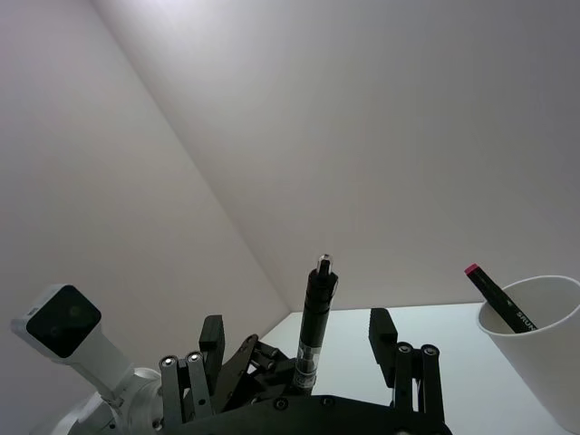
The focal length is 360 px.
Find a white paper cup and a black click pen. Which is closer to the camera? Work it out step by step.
White paper cup: at (545, 355), depth ≈ 27.9 cm
Black click pen: at (323, 280), depth ≈ 14.5 cm
Depths: 14.5 < 27.9
Answer: black click pen
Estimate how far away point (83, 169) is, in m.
0.789
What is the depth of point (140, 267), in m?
0.825
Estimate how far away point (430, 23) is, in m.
0.426
